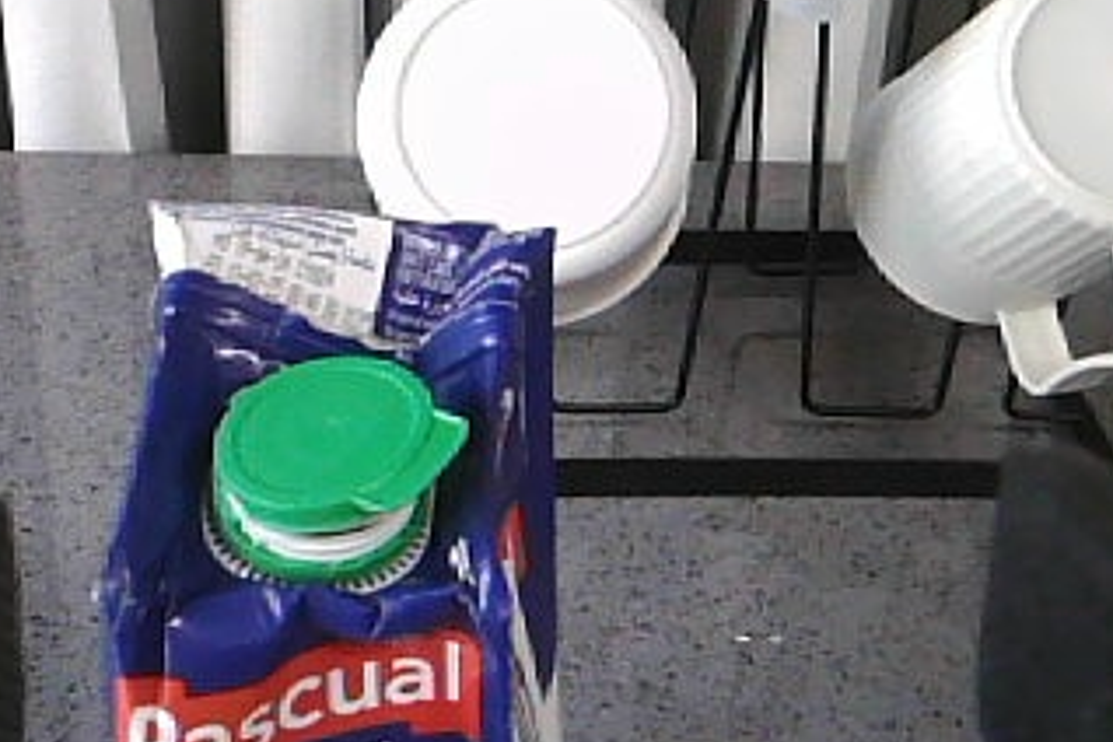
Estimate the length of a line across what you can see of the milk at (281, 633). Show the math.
Actual span ≈ 6.1 cm
Endpoints: (106, 633), (558, 633)
Span in pixels = 558 - 106 = 452 px
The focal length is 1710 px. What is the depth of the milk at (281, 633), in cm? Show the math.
Depth = focal length × actual span / span in pixels = 1710 × 6.1 / 452 = 23.1 cm
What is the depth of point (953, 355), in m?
0.570
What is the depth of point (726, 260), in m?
0.615
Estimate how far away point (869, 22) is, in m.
0.670
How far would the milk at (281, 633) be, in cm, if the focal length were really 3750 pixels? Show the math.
Depth = focal length × actual span / span in pixels = 3750 × 6.1 / 452 = 50.6 cm
